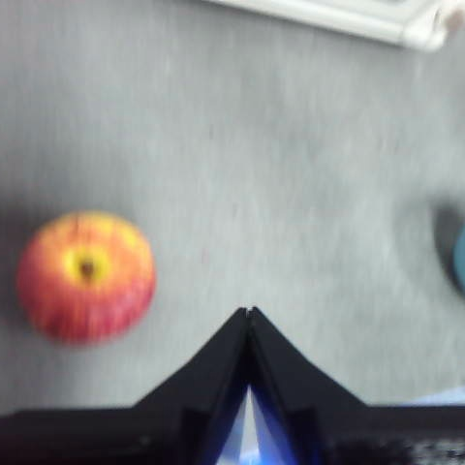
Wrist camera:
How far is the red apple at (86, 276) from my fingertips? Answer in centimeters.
~13.7cm

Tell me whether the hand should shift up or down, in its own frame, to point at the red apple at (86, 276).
down

